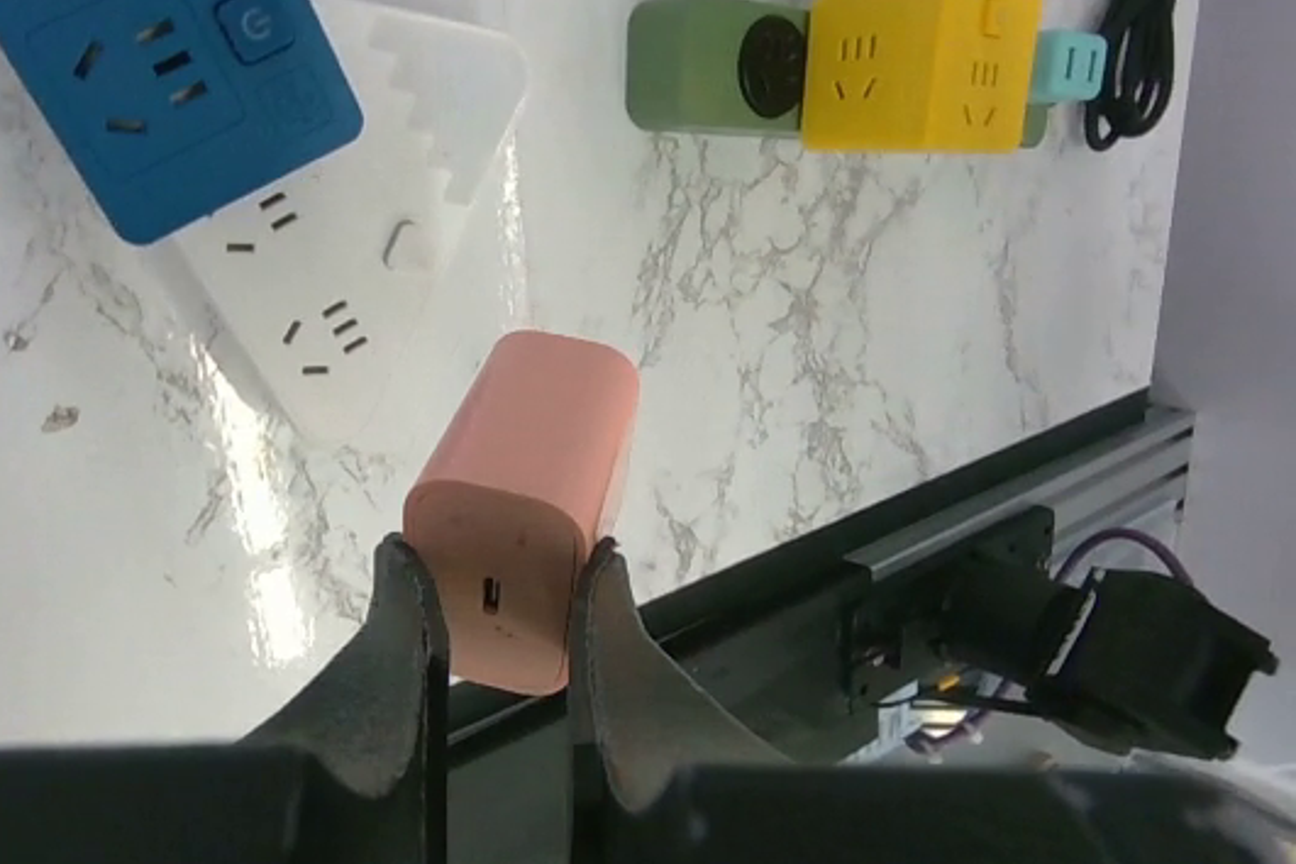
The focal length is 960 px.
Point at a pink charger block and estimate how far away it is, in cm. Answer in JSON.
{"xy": [511, 501], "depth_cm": 13.1}
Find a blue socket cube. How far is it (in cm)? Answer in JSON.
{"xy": [154, 23], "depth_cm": 18.8}
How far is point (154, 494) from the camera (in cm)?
29.9
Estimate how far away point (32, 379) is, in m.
0.272
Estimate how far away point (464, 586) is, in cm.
14.0
